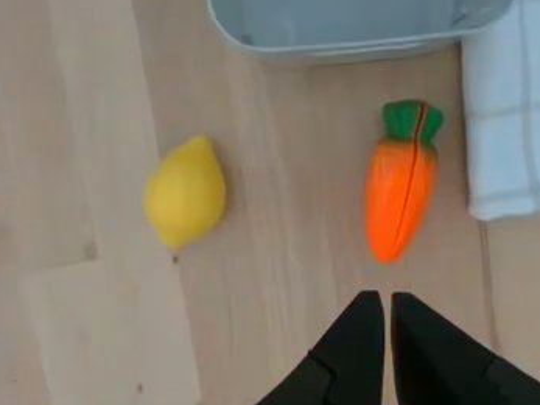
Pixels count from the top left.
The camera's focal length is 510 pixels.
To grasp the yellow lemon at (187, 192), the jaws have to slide left.
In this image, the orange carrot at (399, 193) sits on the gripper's right.
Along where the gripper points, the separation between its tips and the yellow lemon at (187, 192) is 157 mm.
